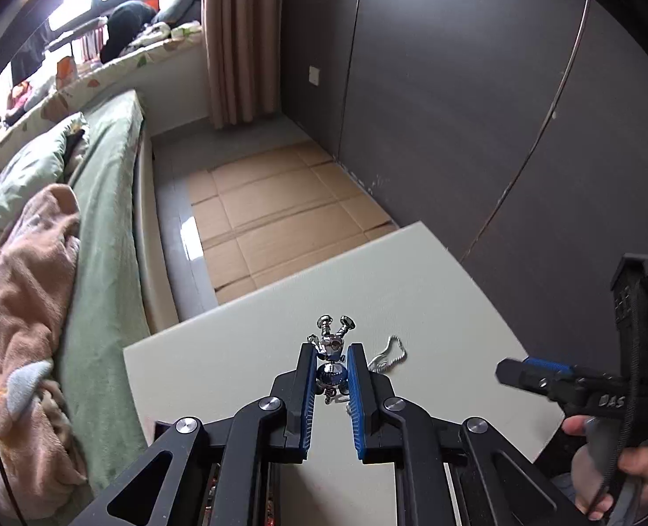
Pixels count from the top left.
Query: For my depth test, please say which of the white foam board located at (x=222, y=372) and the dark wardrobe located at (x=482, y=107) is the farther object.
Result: The more distant is the dark wardrobe.
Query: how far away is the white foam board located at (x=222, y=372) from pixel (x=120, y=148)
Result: They're about 70.6 centimeters apart.
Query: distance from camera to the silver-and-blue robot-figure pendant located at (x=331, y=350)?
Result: 12.6 centimeters, roughly.
